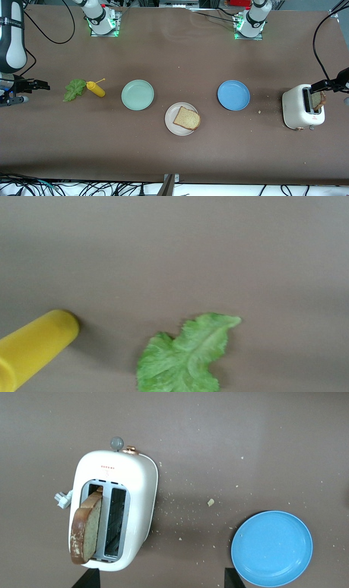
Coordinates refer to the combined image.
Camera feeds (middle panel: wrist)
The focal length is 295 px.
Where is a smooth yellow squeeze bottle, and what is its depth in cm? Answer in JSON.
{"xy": [17, 355], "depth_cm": 27.7}
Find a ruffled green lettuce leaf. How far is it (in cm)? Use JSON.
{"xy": [183, 363], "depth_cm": 38.5}
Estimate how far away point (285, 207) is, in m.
0.335
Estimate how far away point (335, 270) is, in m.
0.353
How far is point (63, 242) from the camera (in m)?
0.358
